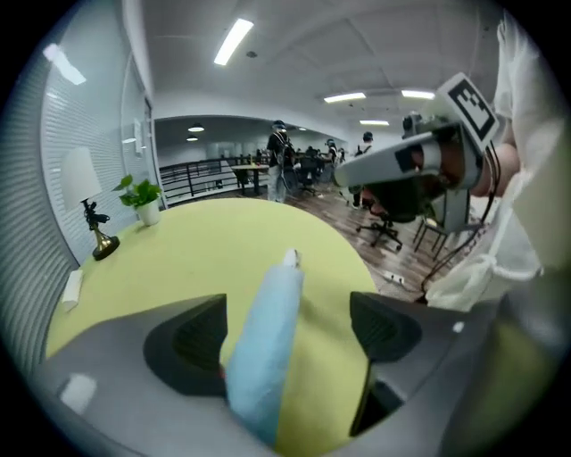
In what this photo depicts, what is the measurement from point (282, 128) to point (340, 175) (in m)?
2.588

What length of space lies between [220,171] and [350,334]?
14.922 feet

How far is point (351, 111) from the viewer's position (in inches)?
178.44

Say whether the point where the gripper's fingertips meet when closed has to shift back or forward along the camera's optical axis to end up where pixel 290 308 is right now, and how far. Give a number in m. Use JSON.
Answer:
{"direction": "forward", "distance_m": 0.049}

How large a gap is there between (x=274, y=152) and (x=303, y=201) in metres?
1.245

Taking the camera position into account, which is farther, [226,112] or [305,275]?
[226,112]

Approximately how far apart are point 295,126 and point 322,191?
254.9 cm

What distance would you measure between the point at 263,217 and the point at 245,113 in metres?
4.036

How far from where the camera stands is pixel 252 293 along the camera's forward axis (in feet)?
0.752

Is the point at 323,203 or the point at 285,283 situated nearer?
the point at 285,283

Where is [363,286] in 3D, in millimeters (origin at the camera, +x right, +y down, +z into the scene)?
(155, 119, 245)

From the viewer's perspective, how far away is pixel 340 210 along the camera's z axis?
2.573m

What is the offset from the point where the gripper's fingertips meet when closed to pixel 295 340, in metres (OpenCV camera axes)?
(0.003, 0.108, 0.051)

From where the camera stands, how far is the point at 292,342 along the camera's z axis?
0.128 meters

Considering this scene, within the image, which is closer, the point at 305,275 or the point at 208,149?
the point at 305,275

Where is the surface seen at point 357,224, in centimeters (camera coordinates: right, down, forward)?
(112.6, -7.1, 205.7)

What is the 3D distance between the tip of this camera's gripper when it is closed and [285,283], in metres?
0.088

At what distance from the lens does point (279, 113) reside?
3421 millimetres

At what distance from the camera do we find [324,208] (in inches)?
103.81

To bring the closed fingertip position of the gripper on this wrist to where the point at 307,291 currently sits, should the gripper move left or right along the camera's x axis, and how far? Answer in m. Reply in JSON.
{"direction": "right", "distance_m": 0.028}

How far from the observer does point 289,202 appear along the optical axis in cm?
291.2

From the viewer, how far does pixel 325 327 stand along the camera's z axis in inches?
7.02

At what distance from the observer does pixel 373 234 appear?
1774 mm

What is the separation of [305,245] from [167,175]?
14.603 ft

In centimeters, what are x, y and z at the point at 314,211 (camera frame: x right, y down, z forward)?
(49.4, -33.4, 249.6)

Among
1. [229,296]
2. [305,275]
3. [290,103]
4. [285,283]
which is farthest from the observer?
[290,103]

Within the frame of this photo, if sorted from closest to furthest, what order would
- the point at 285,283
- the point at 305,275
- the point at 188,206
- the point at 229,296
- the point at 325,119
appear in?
the point at 285,283, the point at 229,296, the point at 305,275, the point at 188,206, the point at 325,119
